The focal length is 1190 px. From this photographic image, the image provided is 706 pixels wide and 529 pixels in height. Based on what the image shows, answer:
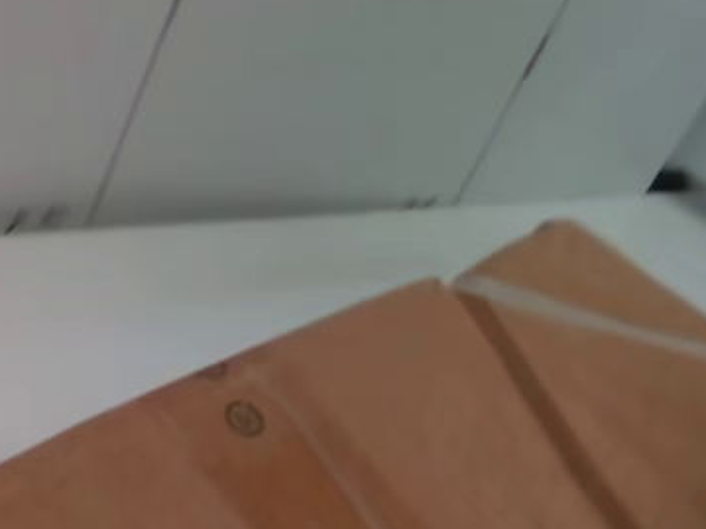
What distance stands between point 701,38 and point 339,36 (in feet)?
1.688

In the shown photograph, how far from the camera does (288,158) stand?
2.896 ft

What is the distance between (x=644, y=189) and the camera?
1.347 m

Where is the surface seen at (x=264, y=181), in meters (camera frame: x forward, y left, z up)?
(0.883, 0.066, 0.061)

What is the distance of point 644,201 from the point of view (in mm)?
1316

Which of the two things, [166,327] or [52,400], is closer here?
[52,400]

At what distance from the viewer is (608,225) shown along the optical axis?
120.0cm

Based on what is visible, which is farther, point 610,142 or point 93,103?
point 610,142

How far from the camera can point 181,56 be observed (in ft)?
2.456

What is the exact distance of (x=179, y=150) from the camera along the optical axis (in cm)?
80.2

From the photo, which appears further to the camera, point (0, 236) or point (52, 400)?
point (0, 236)

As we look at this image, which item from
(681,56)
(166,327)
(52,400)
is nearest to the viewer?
(52,400)

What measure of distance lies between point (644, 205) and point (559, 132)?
0.223 metres

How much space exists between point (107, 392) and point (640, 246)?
683 mm

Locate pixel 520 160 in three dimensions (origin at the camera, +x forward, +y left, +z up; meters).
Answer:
(1.107, -0.155, 0.097)

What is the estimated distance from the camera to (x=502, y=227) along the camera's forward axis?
108.2cm

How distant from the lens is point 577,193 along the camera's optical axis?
1234mm

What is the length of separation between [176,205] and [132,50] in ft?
0.485

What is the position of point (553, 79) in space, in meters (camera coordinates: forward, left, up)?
(1.049, -0.177, 0.163)

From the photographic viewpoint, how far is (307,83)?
84.2 centimetres

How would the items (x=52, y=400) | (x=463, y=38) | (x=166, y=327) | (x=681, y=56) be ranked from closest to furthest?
(x=52, y=400), (x=166, y=327), (x=463, y=38), (x=681, y=56)

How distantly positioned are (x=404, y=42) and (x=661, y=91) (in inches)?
16.90

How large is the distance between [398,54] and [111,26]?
257 mm
